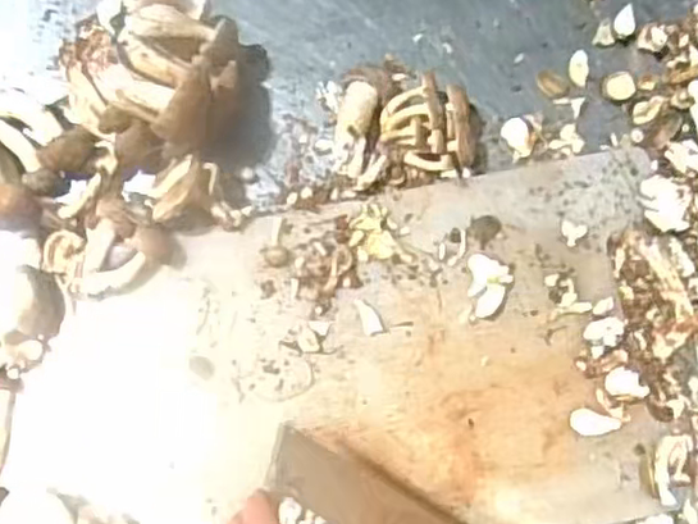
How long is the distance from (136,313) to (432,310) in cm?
20.1

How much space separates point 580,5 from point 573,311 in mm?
241

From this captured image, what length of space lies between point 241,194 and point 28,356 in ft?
0.593

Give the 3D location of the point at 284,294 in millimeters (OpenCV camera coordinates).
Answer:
(-44, 22, 586)

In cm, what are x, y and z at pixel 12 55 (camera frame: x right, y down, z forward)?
(-24.8, -15.2, 63.9)

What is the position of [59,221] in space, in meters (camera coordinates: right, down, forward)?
(-0.197, -0.028, 0.584)

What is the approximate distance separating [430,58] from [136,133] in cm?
22.5

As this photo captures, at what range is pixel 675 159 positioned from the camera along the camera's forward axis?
0.622 m

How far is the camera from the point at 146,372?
569 millimetres

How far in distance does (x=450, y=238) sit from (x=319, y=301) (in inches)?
4.03

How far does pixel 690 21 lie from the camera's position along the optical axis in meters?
0.657

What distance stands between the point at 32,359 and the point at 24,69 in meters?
0.220

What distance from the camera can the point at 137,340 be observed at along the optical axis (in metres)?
0.572

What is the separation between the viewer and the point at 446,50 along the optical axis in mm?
650

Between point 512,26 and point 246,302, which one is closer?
point 246,302

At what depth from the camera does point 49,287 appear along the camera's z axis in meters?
0.583

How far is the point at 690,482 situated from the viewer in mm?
551

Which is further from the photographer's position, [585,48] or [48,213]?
[585,48]

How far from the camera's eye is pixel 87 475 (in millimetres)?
551

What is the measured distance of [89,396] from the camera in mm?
565
